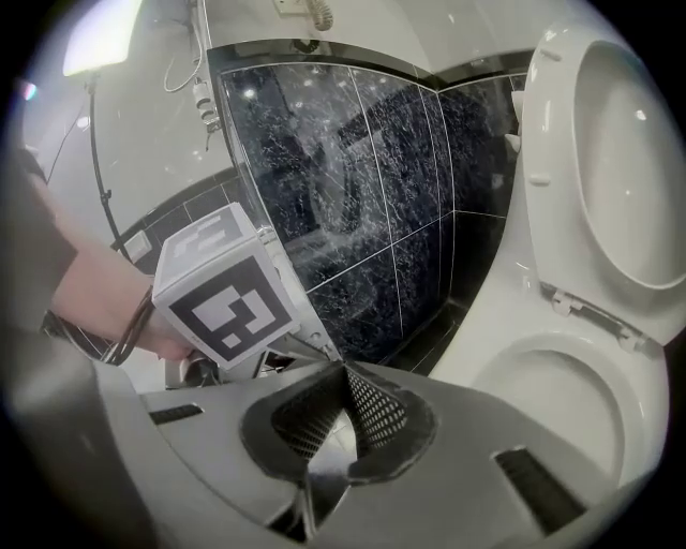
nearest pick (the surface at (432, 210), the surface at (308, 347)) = The surface at (308, 347).
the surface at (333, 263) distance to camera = 31 cm.
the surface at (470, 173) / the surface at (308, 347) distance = 62 cm.
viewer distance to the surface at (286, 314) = 10 cm.
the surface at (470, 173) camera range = 37 cm.
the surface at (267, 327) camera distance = 9 cm.
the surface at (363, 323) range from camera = 42 cm.
